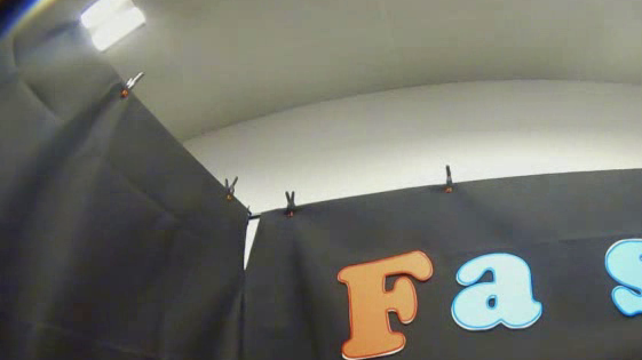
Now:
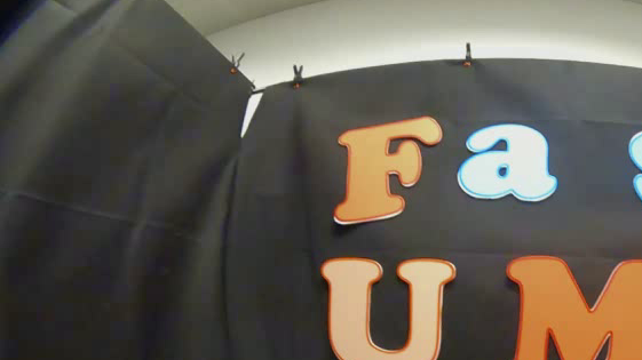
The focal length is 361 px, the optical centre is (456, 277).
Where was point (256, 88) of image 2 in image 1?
[252, 214]
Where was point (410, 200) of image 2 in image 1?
[410, 336]
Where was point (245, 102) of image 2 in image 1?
[243, 230]
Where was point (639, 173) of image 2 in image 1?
[616, 285]
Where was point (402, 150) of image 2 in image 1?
[397, 287]
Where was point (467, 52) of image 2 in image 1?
[448, 176]
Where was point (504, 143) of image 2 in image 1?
[490, 273]
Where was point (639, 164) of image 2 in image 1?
[615, 276]
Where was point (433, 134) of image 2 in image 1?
[424, 269]
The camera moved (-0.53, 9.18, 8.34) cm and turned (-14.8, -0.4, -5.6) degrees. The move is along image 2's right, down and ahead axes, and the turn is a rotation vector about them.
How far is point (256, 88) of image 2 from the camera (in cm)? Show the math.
Match in image 1: (252, 214)
Lens distortion: too large to triangulate
Depth ≈ 76.1 cm
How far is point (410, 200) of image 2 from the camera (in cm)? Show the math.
Match in image 1: (410, 336)
Lens distortion: too large to triangulate
Depth ≈ 62.5 cm
